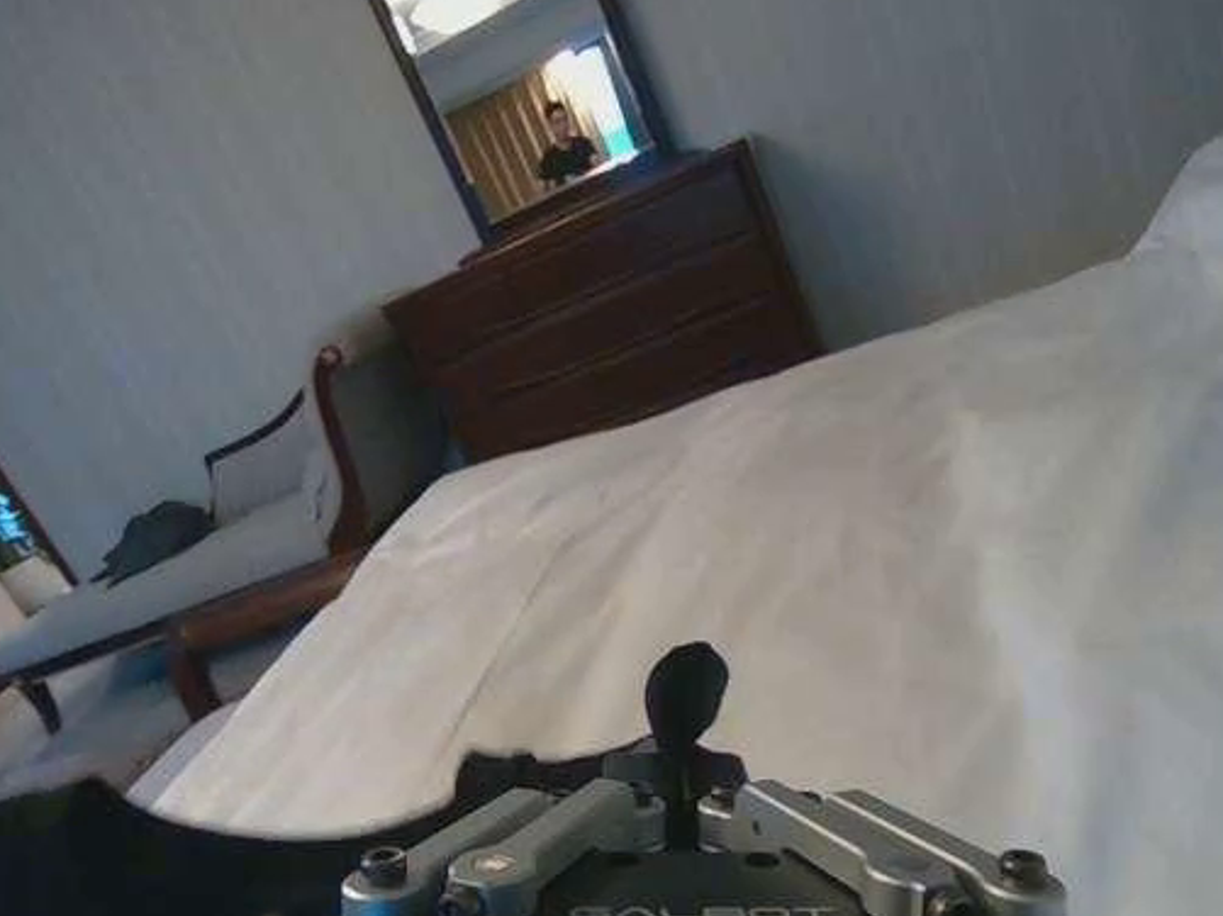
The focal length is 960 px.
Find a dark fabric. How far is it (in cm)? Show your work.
Pixel: (159, 532)
Edge pixels: (106, 560), (204, 511)
Size in pixels = √((204 - 106)² + (560 - 511)²) = 110 px
Real size ≈ 39.8 cm
Distance = focal length · real size / size in pixels = 960 · 39.8 / 110 = 347.3 cm
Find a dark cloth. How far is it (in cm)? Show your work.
Pixel: (561, 164)
Edge pixels: (540, 171), (594, 148)
Size in pixels = √((594 - 540)² + (171 - 148)²) = 59 px
Real size ≈ 18.6 cm
Distance = focal length · real size / size in pixels = 960 · 18.6 / 59 = 302.6 cm
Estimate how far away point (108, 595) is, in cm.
327.9
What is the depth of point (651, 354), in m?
2.759
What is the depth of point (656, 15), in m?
2.824
